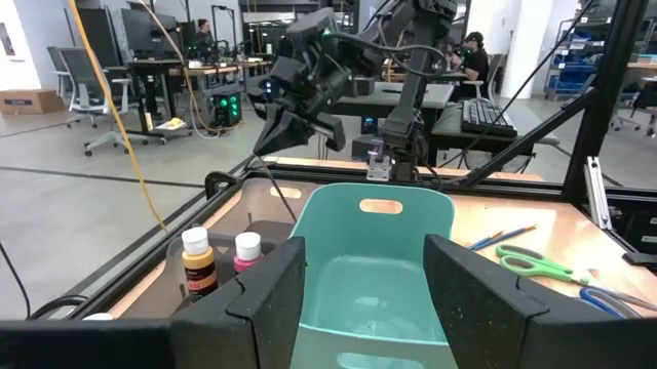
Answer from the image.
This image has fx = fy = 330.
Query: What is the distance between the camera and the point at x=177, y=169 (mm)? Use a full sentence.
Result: Relative to the camera, the point at x=177, y=169 sits at a depth of 3180 millimeters.
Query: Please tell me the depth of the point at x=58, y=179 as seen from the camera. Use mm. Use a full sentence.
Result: Looking through the camera, the point at x=58, y=179 is about 2930 millimeters away.
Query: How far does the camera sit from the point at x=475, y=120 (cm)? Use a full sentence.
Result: The camera sees the point at x=475, y=120 at a depth of 103.8 centimeters.
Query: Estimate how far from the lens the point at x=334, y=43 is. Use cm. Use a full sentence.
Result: The camera is separated from the point at x=334, y=43 by 49.3 centimeters.
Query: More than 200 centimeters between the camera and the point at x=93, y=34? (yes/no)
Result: Yes.
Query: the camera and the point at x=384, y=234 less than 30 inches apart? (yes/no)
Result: Yes.
